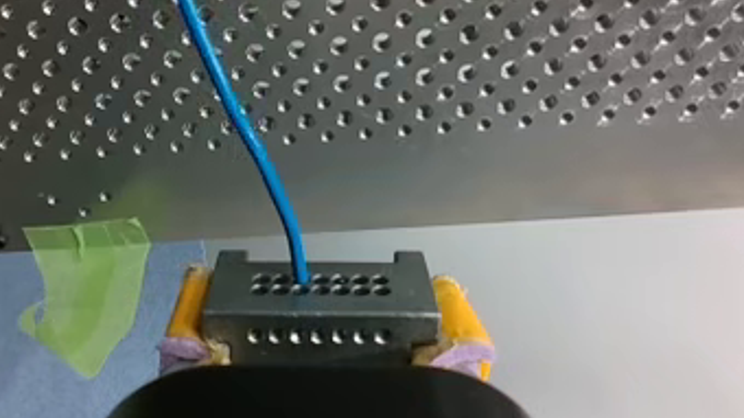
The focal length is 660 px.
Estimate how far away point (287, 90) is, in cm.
32.5
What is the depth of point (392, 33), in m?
0.305
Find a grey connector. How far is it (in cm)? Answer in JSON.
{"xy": [318, 305], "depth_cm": 11.4}
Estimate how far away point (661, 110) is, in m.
0.326
